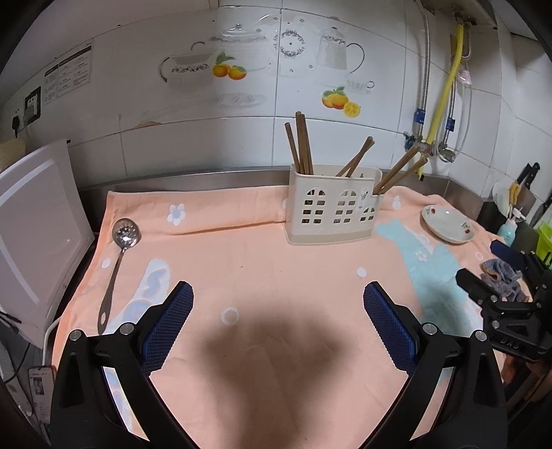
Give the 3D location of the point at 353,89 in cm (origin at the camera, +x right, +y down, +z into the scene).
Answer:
(16.7, -29.9, 38.6)

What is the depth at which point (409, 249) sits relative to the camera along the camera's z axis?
16.31 inches

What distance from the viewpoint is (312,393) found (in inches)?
7.13

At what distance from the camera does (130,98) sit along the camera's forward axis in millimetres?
293

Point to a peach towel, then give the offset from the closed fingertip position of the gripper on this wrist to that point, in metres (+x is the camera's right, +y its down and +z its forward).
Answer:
[259,269], offset (-0.031, 0.042, 0.218)

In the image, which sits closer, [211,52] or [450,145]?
[211,52]

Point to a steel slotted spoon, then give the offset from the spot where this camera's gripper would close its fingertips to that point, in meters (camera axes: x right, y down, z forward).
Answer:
(126, 233), offset (-0.312, -0.014, 0.227)

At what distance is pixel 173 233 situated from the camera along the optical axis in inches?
15.97

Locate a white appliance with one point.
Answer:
(35, 225)

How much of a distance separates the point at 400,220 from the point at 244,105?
0.485 metres

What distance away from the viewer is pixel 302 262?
0.371m

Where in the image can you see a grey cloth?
(500, 273)

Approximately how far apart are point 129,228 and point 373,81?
630 millimetres

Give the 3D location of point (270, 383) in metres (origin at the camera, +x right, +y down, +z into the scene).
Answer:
(-0.008, 0.181, 0.191)

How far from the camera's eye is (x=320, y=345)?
0.237 m

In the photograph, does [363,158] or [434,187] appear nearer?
[363,158]

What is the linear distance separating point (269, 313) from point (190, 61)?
457 millimetres

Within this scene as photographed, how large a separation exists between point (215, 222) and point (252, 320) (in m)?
0.226

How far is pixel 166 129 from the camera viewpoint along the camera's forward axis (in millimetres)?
353

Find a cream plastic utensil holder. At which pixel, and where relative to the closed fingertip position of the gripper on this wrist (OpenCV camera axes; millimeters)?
[331, 214], offset (99, -51, 253)

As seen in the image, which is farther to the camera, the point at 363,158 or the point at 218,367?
the point at 363,158

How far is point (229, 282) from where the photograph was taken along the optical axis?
0.320 meters
